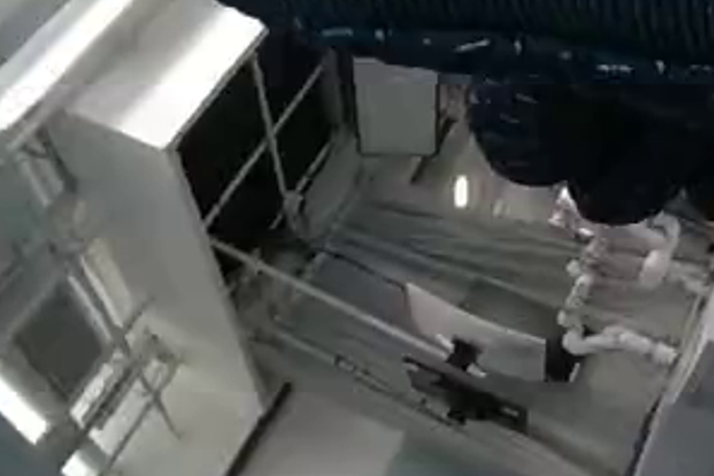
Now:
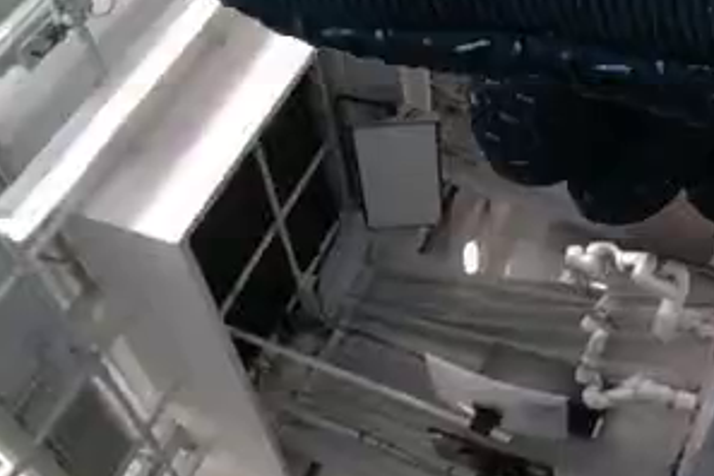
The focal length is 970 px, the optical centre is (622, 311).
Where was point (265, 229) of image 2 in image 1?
[255, 143]
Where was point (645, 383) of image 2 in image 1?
[626, 333]
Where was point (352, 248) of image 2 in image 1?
[342, 172]
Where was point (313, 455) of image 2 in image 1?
[287, 376]
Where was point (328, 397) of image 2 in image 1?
[306, 319]
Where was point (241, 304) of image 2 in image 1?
[225, 217]
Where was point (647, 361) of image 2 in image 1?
[630, 311]
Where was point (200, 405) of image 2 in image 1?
[176, 315]
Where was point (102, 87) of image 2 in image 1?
out of view
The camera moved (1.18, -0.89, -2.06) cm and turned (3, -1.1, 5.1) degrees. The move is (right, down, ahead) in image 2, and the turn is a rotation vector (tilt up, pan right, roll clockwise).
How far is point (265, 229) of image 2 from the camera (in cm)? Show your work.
In image 1: (255, 143)
Lens distortion: small
Corrected for the turn = (255, 143) rotated by (-3, 1.1, -5.1) degrees = (267, 228)
Parallax in x = 267 - 265 = 2 px, too small to triangulate
Depth ≈ 429.6 cm
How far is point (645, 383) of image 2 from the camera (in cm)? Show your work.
In image 1: (626, 333)
Lens distortion: small
Corrected for the turn = (626, 333) rotated by (-3, 1.1, -5.1) degrees = (649, 383)
Parallax in x = 649 - 645 = 4 px, too small to triangulate
Depth ≈ 419.8 cm
